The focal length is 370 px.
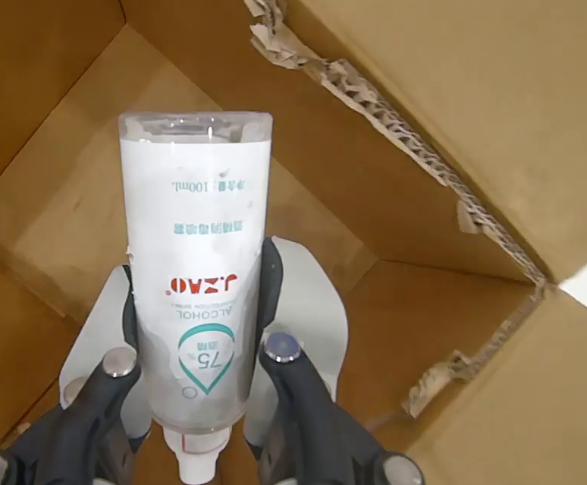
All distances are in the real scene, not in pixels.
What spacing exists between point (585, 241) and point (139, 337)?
0.654 feet

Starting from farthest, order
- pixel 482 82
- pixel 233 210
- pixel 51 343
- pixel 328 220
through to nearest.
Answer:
1. pixel 328 220
2. pixel 51 343
3. pixel 482 82
4. pixel 233 210

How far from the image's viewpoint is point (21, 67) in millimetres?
198

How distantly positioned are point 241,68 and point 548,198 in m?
0.16

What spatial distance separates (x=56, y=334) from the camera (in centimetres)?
25.1

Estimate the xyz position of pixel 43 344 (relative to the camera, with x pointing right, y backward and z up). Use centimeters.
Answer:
(-17.4, -22.9, -7.3)

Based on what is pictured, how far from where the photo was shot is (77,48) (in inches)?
9.31

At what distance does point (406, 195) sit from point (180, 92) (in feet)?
0.64

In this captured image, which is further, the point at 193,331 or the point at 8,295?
the point at 8,295

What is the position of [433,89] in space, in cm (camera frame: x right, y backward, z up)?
(5.7, -16.6, 6.3)

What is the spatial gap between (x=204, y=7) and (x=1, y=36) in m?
0.11

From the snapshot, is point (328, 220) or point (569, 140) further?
point (328, 220)

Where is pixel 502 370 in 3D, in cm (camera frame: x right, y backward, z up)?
(9.6, -19.0, -6.0)

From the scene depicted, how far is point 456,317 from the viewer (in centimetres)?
22.2

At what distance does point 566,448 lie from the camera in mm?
181

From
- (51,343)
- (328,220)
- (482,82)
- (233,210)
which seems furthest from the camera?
(328,220)

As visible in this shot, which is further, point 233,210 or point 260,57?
point 260,57

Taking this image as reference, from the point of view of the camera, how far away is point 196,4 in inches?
7.12

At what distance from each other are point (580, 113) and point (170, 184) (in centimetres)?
18.2

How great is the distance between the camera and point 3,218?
0.847 feet

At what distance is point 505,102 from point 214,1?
0.14m

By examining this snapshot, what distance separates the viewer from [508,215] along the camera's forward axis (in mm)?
183

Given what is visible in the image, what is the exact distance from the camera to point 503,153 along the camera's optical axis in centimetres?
17.6
